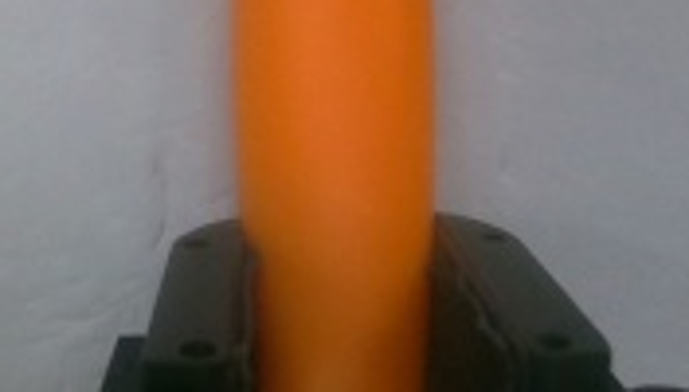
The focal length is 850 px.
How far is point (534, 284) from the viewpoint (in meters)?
0.080

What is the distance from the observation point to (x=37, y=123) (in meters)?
0.109

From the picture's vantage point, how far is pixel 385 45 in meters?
0.090

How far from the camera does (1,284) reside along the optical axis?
0.105 meters

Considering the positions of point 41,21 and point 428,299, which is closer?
point 428,299

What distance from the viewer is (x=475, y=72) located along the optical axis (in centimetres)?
11.7

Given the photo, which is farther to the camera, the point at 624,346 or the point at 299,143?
the point at 624,346

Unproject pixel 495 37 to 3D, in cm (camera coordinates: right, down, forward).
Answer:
(2.0, -2.1, 11.8)

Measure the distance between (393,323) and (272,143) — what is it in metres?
0.022

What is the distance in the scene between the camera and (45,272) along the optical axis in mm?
106

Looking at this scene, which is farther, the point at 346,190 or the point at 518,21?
the point at 518,21

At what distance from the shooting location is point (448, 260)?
8.6 cm

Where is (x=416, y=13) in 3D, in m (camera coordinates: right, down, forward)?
(0.007, -0.019, 0.093)

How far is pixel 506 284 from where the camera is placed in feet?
0.261

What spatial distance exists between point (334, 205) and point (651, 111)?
0.053m

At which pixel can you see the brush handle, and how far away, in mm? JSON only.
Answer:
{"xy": [334, 60], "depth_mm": 89}

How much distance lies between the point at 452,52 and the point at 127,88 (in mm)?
44

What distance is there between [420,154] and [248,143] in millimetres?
18
